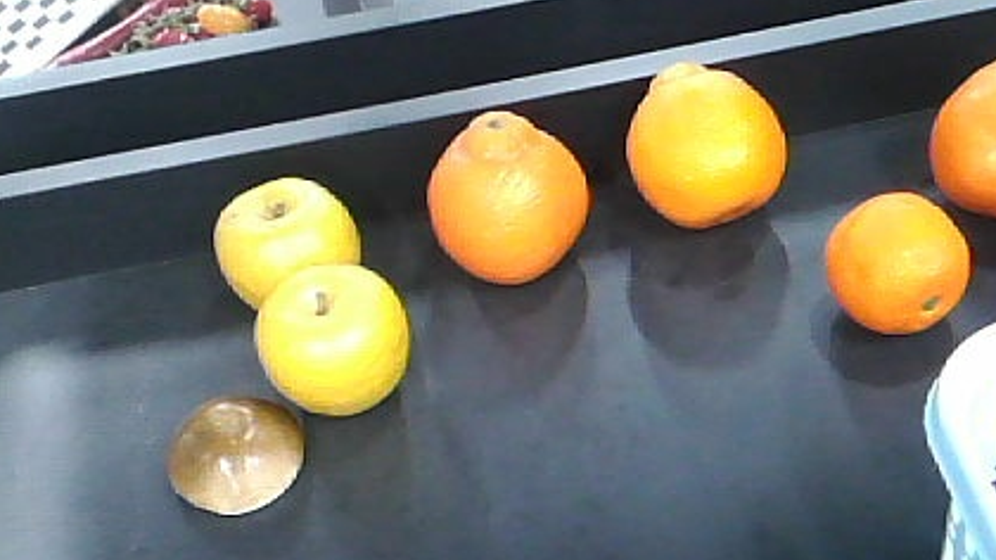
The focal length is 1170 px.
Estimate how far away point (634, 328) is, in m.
0.688
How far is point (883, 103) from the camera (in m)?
0.788
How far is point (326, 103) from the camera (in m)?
0.815
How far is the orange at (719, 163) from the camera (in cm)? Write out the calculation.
Physical span ≈ 9.5 cm
Edges: (647, 91), (761, 205)
Span in the image = √((761 − 647)² + (205 − 91)²) = 161 px
Depth = focal length × physical span / span in the image = 1170 × 9.5 / 161 = 69.0 cm
